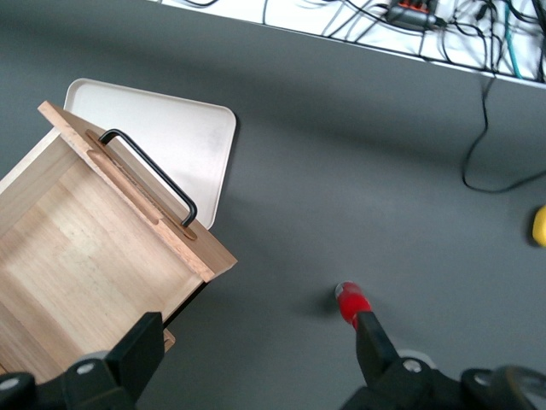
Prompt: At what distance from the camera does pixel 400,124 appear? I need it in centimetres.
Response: approximately 66.7 cm

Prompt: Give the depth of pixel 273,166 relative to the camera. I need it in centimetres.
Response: approximately 68.3 cm

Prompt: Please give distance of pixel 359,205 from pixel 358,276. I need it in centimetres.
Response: approximately 14.5 cm

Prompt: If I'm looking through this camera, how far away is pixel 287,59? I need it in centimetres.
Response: approximately 68.3 cm

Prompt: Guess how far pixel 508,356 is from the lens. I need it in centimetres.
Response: approximately 64.8 cm

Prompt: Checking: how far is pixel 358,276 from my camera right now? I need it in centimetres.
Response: approximately 67.0 cm

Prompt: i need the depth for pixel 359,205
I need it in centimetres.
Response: approximately 67.1 cm

